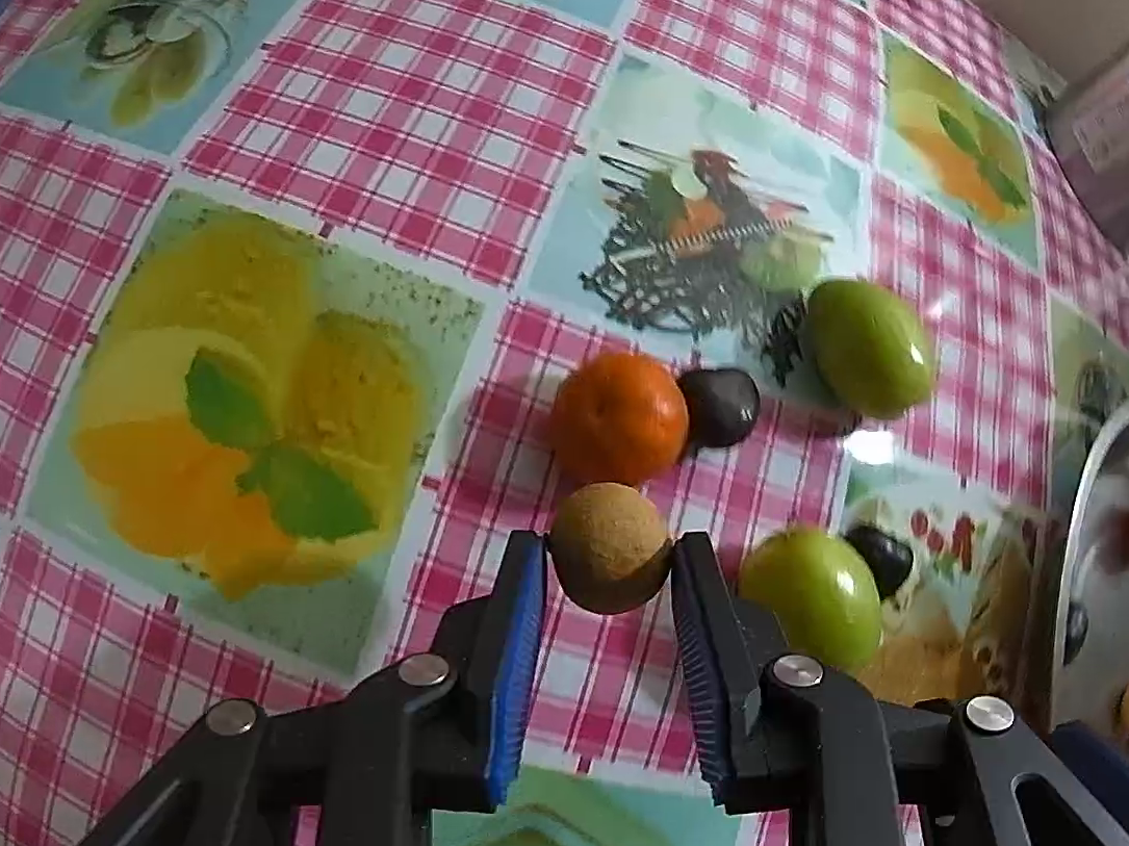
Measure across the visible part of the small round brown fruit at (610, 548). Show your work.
Real span ≈ 2.6 cm
Opposite edges: (580, 488), (640, 607)
Span in the image = sqrt((640 - 580)^2 + (607 - 488)^2) = 133 px
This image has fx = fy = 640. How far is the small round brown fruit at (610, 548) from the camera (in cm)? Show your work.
Distance from the camera = focal length * real span / span in the image = 640 * 2.6 / 133 = 12.5 cm
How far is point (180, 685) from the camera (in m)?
0.13
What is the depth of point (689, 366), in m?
0.20
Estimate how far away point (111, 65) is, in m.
0.17
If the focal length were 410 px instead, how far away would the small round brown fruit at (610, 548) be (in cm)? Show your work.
Distance from the camera = focal length * real span / span in the image = 410 * 2.6 / 133 = 8.0 cm
